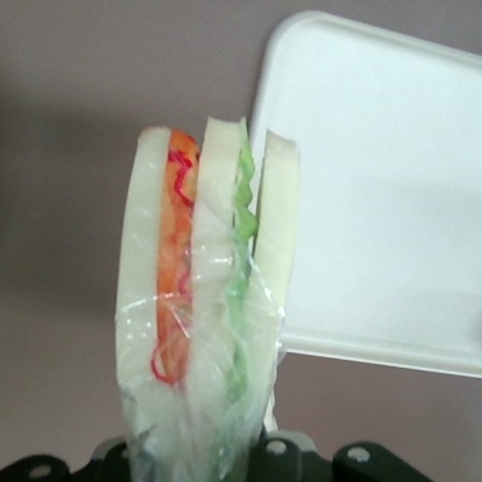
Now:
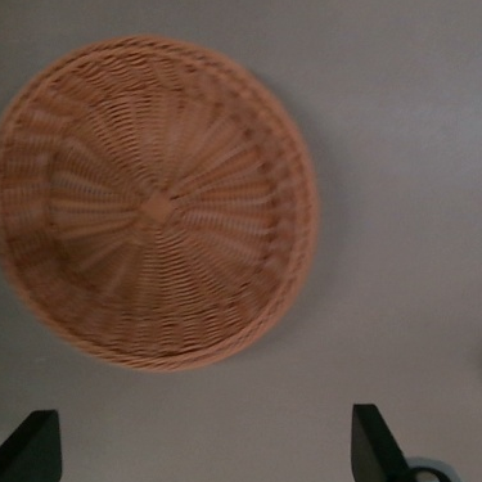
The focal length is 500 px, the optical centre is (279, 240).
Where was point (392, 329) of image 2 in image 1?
[79, 271]
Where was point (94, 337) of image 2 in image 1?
out of view
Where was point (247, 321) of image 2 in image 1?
out of view
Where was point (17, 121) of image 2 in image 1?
out of view
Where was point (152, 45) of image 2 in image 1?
out of view
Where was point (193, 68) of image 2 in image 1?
out of view
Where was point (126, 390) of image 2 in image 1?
out of view
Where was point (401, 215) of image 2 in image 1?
[70, 121]
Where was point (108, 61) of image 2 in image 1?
out of view
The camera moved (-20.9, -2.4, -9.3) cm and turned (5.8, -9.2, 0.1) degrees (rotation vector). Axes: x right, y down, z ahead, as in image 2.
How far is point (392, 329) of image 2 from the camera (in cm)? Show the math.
Same point in image 1: (79, 271)
Lens distortion: small
Without the rotation = (79, 271) rotated by (-5.8, 9.2, -0.1) degrees = (166, 320)
Parallax in x = 166 - 392 = -226 px
Pixels from centre = 166 - 279 = -113 px
Depth = (focal length * move right - pixels from centre * move ahead) / parallax = (500 * (-20.9) - (-113) * (-9.3)) / (-226) = (-10450 - 1050.9) / (-226) = -11500.9 / (-226) = 50.9 cm
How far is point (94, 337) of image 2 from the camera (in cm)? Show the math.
Same point in image 1: out of view, so can't triangulate
Depth by eye ≈ 46.9 cm
